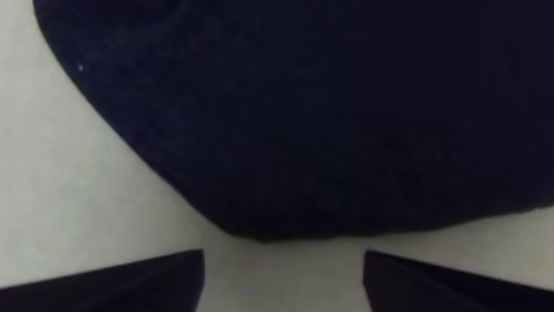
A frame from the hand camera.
The camera sees the spot at (496, 116) at a depth of 139 millimetres.
The picture puts the spot at (144, 8) at a depth of 128 millimetres.
Looking through the camera, the spot at (167, 282) is about 82 millimetres away.
Relative to the camera, the spot at (50, 145) sits at a depth of 128 millimetres.
The camera depth at the spot at (431, 51) is 137 millimetres.
